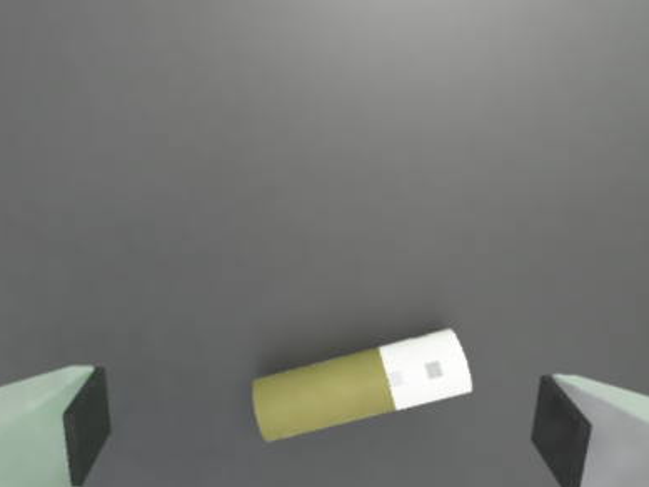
[INFO] the battery at <361, 386> depth value: 17.2 centimeters
[INFO] true distance the battery at <361, 386> to point <498, 194>: 7.7 centimeters
[INFO] lens-to-point <329, 62> distance: 16.2 centimeters
